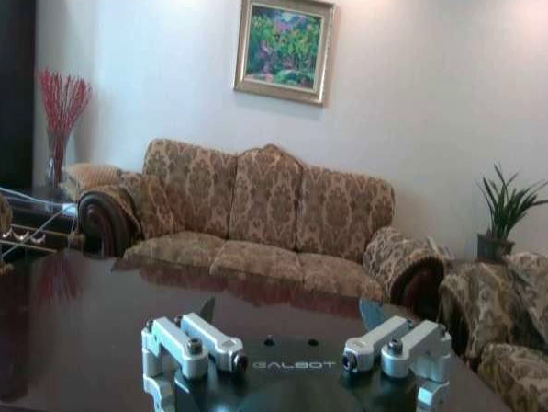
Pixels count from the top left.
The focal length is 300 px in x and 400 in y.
the point at <375, 62> distance to camera - 2.68m
depth at the point at <490, 245> - 2.50m
viewer distance to the point at <2, 104> - 2.39m
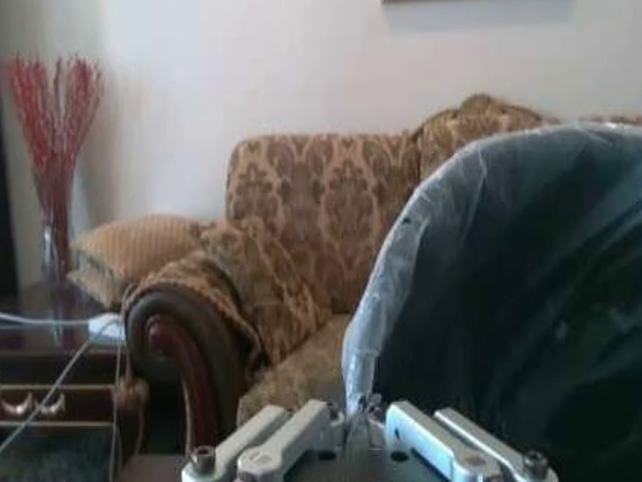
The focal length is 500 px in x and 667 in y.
the point at <166, 146> distance to camera - 2.29m
depth at the point at <613, 40> - 2.03m
viewer distance to the point at <53, 347> - 1.58m
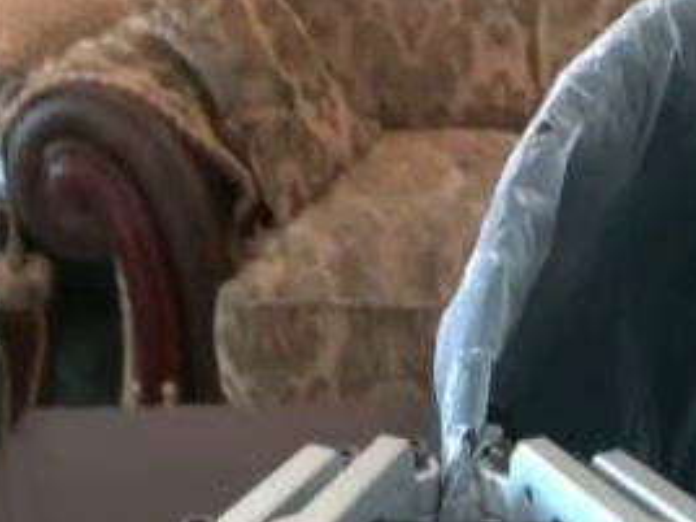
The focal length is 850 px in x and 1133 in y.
the point at <219, 276> distance to camera - 1.36m
depth at the point at <151, 302> - 1.35m
viewer distance to the point at <149, 437> - 0.89m
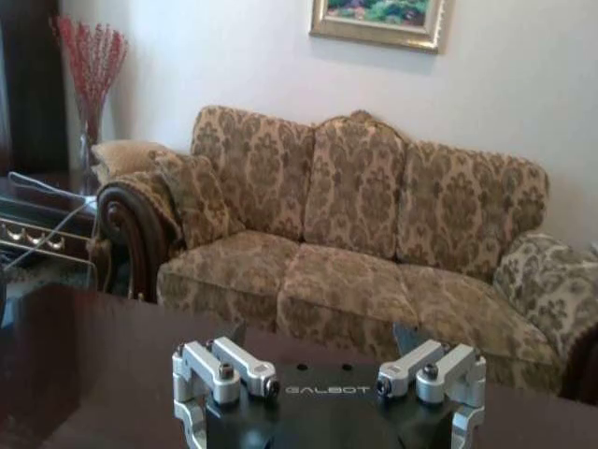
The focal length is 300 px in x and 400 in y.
the point at <402, 210> distance to camera - 1.74m
depth at the point at <505, 356> - 1.13m
viewer distance to the point at <393, 46> - 1.93m
